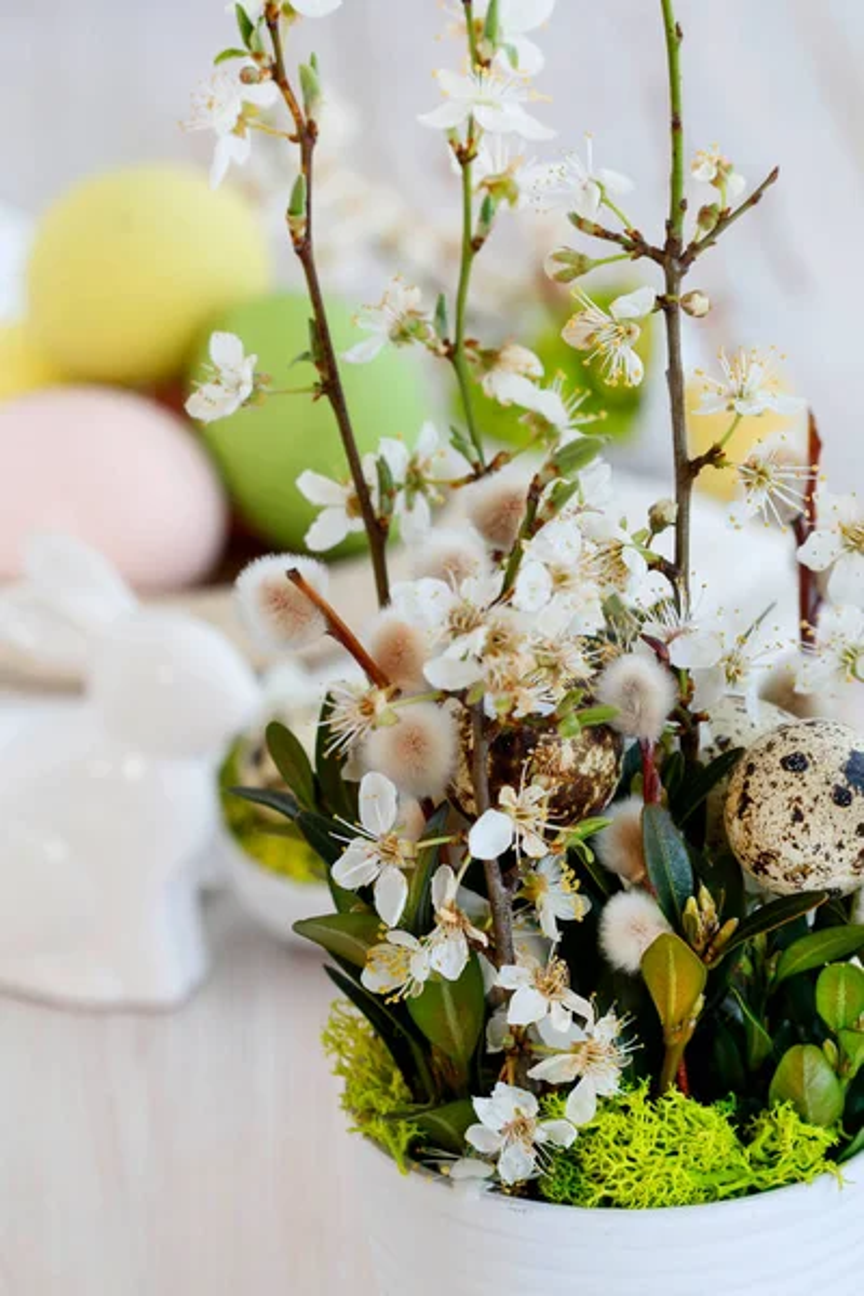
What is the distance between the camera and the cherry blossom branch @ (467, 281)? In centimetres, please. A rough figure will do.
I'd estimate 46 centimetres.
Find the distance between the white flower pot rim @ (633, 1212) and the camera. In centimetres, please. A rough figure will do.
About 46 centimetres from the camera.
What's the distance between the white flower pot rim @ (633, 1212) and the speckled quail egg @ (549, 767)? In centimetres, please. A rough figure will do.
Estimated: 8 centimetres.
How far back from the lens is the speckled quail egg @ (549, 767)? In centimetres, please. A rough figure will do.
It's roughly 45 centimetres from the lens.
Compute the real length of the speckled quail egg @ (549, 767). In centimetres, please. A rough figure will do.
Around 3 centimetres, longest side.
